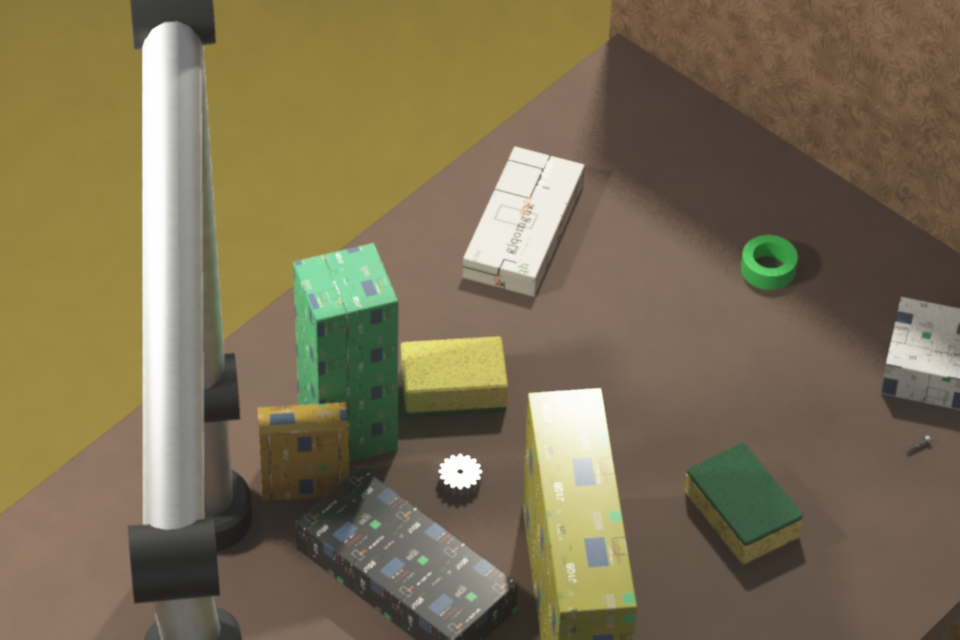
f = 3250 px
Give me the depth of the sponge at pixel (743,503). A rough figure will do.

2.8 m

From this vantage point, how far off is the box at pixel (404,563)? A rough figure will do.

2.7 m

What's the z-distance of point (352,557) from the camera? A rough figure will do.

2.7 m

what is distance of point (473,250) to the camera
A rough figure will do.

3.0 m

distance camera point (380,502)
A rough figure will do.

2.8 m

